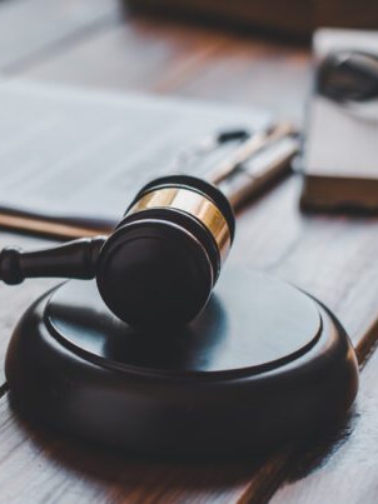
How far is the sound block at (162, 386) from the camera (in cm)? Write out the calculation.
Edge pixels: (6, 379), (355, 351)
True size ≈ 9.2 cm
Size in pixels = √((355 - 6)² + (379 - 351)²) = 350 px
Focal length ≈ 1790 px
Distance = focal length · true size / size in pixels = 1790 · 9.2 / 350 = 47.1 cm
